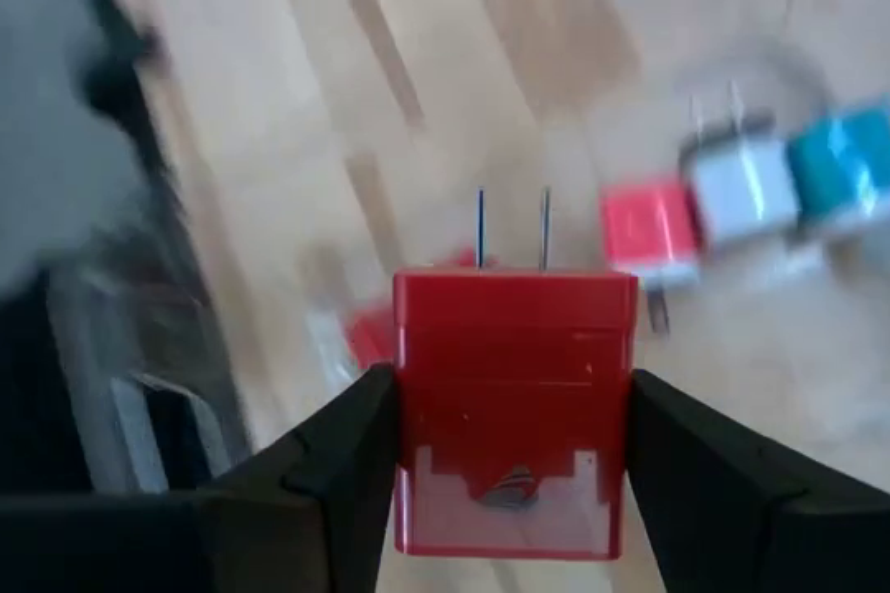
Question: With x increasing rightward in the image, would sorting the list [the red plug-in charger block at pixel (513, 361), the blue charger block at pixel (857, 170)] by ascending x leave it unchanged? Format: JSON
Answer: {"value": "yes"}

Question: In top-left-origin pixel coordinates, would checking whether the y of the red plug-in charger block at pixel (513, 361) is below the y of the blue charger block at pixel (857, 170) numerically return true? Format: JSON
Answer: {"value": "no"}

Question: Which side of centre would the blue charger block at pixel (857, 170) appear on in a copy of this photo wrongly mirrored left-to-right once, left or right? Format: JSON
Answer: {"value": "left"}

